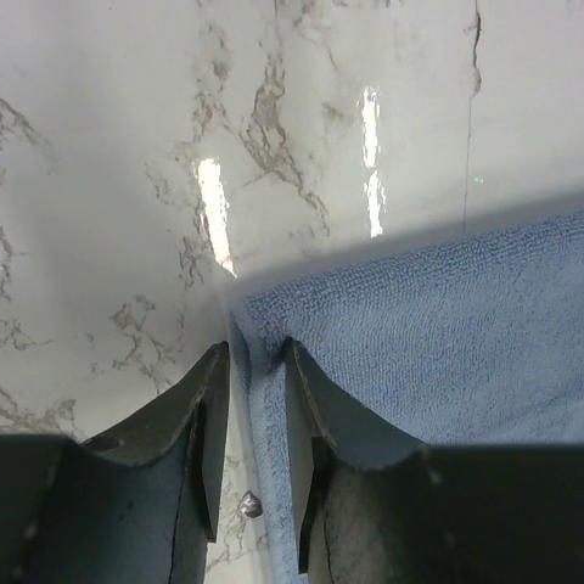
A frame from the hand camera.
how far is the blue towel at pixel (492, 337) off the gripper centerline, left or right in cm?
right by 9.3
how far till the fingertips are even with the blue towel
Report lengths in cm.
2.5
